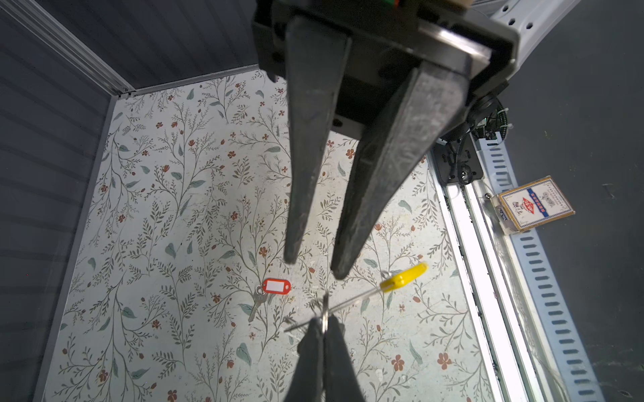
1. Which way to the key tag from the tool tip, left or right? Reply in plain English.
My answer: left.
2. what is distance of the key tag to the camera
Use cm. Reply in plain English.
Looks like 38 centimeters.
